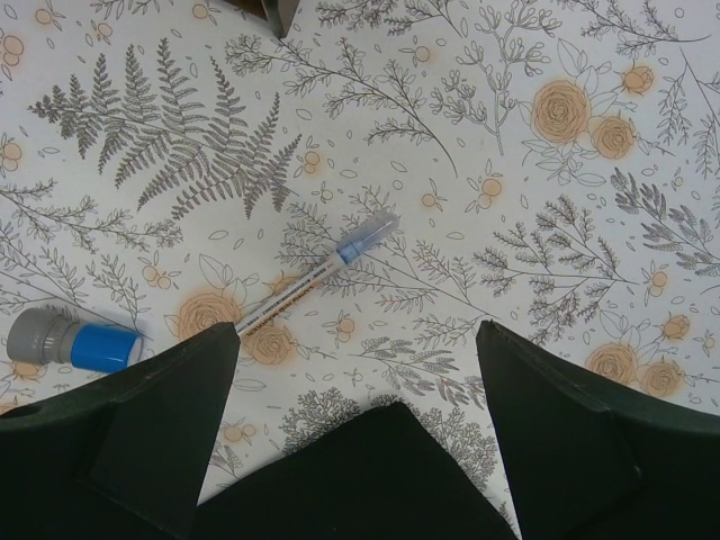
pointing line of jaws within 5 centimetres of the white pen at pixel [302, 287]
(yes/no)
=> No
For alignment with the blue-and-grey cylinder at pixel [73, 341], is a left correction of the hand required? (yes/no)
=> Yes
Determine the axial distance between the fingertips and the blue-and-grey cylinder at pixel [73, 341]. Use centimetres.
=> 5.2 centimetres
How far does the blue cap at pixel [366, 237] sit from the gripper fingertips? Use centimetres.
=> 13.6 centimetres
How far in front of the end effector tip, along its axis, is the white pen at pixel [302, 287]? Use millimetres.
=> 90 millimetres
